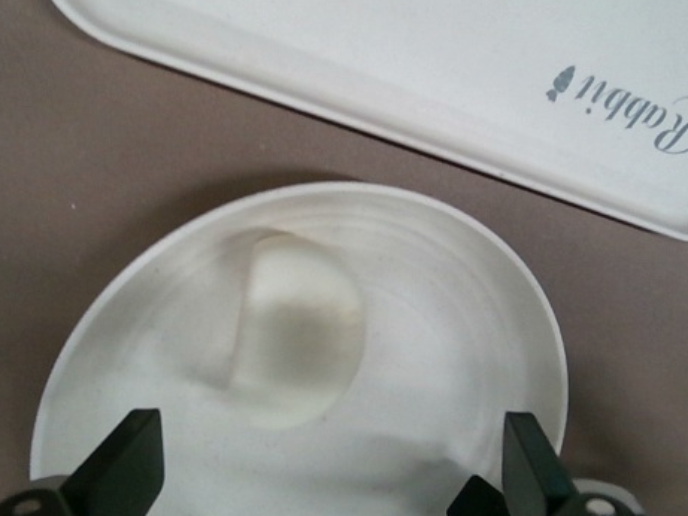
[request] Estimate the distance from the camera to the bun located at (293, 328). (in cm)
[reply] 21.6 cm
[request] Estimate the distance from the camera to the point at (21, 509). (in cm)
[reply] 10.7 cm
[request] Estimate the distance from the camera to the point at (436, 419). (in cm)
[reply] 24.4 cm
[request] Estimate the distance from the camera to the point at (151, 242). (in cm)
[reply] 20.5 cm
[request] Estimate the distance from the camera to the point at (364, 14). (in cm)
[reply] 20.0 cm
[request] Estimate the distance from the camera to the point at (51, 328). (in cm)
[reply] 20.5 cm
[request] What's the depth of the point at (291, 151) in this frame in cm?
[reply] 20.9 cm
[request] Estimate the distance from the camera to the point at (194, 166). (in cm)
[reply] 20.2 cm
